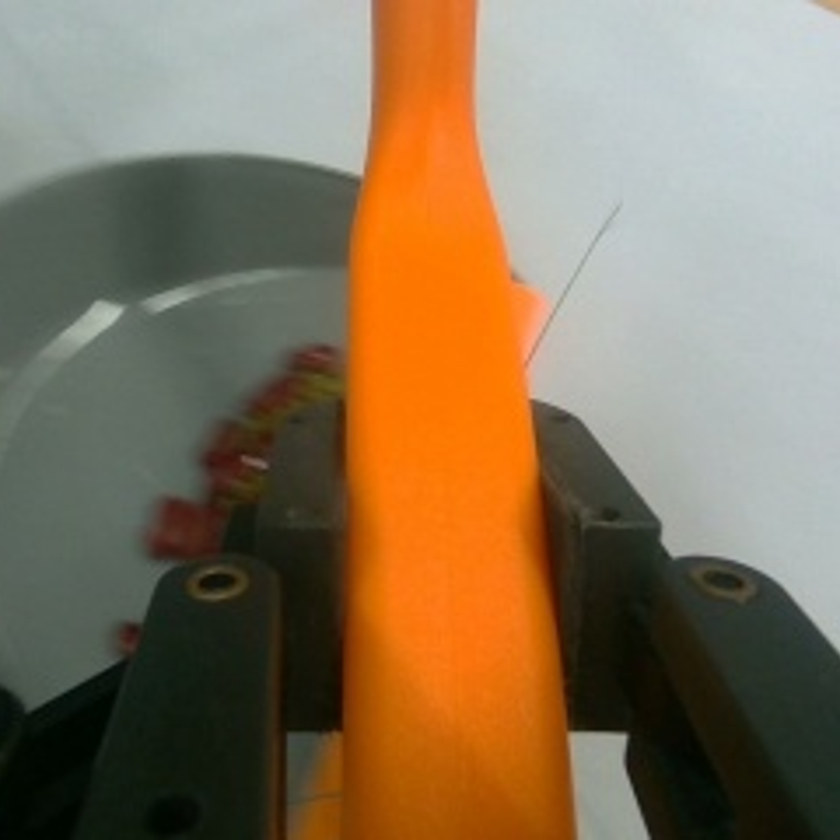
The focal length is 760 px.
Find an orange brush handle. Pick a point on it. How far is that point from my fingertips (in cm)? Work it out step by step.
Where the fingertips would meet: at (415, 463), depth ≈ 11.2 cm
Orange brush handle: at (453, 708), depth ≈ 7.3 cm
Forward = object depth - fingertip depth = 7.3 - 11.2 = -3.9 cm
Right of the fingertips ≈ 0.1 cm
Down from the fingertips ≈ 2.1 cm
Straight-line distance = √(forward² + right² + down²) = √((-3.9)² + 0.1² + 2.1²) = 4.4 cm
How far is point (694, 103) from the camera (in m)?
0.284
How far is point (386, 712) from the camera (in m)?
0.074
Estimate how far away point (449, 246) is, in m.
0.111
